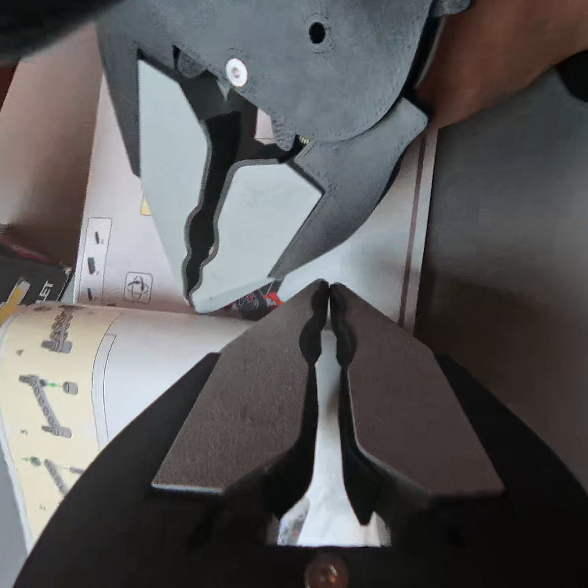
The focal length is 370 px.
How far is the spot at pixel (154,82) from where the picture was taken, in millimetres?
112 millimeters
how far is the spot at pixel (154,82) from the spot at pixel (170,273) in real life
(in millimetres)
108 millimeters
From the camera's point of view, which is nearer: the spot at pixel (331,176) or the spot at pixel (170,273)?
the spot at pixel (331,176)
Range to the spot at pixel (58,295), in millimetres?
233 millimeters
Q: distance between the spot at pixel (169,151) and the spot at pixel (454,170), in millimetres?
119 millimeters
